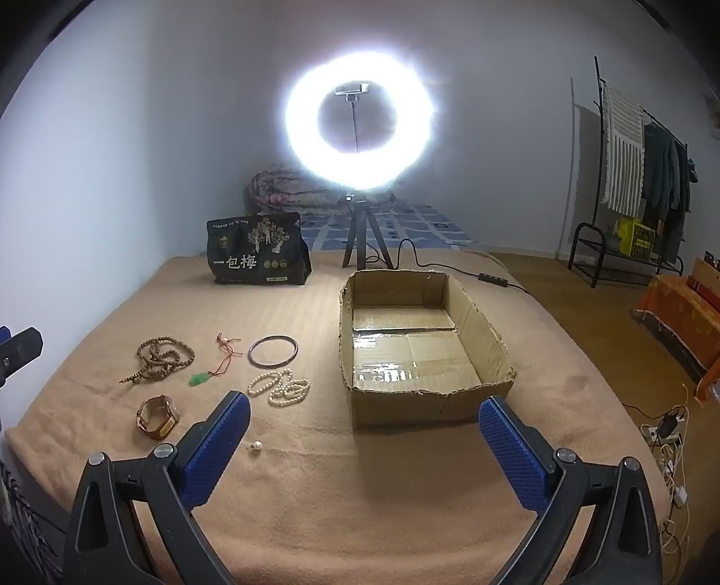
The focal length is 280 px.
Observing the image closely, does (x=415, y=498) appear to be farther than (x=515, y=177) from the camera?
No

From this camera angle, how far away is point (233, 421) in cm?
9.0

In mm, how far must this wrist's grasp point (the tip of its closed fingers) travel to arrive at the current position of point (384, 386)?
185

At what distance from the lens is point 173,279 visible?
60.7cm

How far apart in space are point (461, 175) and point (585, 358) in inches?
64.35

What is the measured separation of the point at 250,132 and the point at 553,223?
216.7 centimetres

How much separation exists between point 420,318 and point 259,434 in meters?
0.287

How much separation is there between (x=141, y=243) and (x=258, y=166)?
95.3 cm

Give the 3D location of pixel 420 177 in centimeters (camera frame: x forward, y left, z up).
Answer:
(162.6, -38.3, 87.9)

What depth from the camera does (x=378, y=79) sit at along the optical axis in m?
0.377

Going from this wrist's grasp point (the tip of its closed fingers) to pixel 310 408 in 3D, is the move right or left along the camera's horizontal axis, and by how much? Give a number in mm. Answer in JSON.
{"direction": "left", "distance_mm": 58}

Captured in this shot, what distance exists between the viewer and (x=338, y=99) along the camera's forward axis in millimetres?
424

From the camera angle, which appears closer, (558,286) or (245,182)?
(245,182)

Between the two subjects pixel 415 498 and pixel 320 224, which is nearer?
pixel 415 498

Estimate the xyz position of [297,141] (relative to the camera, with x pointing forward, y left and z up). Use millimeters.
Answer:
(462, 129, 338)

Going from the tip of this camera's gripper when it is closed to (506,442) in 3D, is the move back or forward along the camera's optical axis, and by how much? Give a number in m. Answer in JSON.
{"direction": "back", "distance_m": 0.050}

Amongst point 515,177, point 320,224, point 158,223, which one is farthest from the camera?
point 515,177

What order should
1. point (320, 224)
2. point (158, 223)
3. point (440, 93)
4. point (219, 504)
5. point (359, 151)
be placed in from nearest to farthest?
point (219, 504) < point (359, 151) < point (158, 223) < point (320, 224) < point (440, 93)

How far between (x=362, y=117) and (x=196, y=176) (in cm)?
70.5

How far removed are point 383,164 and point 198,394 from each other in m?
0.490

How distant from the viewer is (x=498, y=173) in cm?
156.7

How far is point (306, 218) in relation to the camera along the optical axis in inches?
48.47

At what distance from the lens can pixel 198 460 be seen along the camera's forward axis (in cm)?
6.3

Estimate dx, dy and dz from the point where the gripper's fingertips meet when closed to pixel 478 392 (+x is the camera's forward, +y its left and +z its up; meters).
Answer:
(0.095, -0.102, -0.035)

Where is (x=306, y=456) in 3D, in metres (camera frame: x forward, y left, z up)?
(0.233, 0.052, -0.136)

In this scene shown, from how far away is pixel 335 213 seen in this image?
1.282 m

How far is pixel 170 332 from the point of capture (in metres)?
0.405
